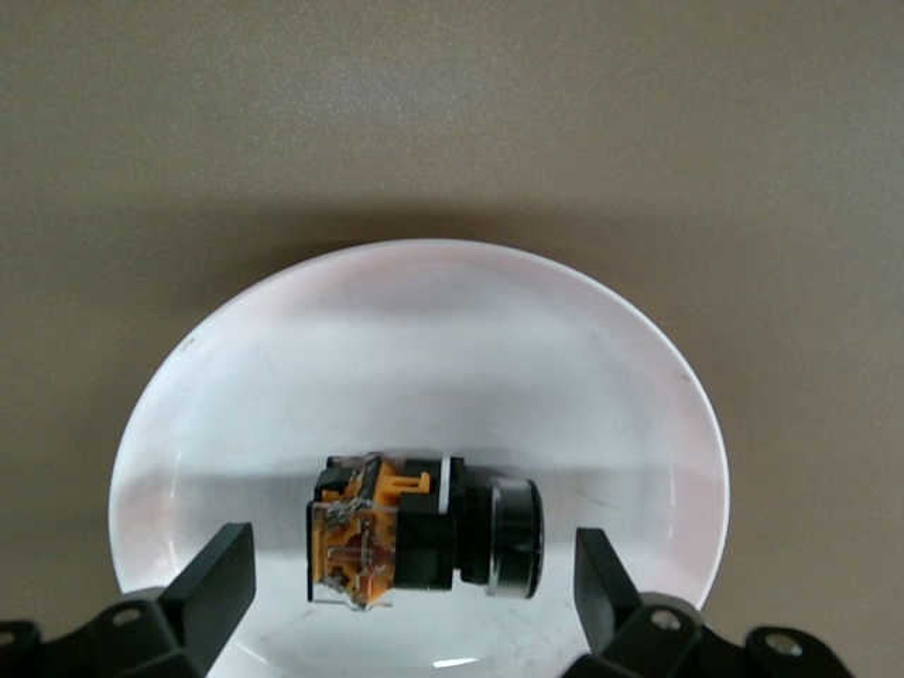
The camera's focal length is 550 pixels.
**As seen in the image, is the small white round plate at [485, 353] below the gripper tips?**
No

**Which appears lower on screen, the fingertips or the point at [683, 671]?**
The point at [683, 671]

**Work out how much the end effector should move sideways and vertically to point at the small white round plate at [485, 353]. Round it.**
Right by 2 cm and up by 6 cm

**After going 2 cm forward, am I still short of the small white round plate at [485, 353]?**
No

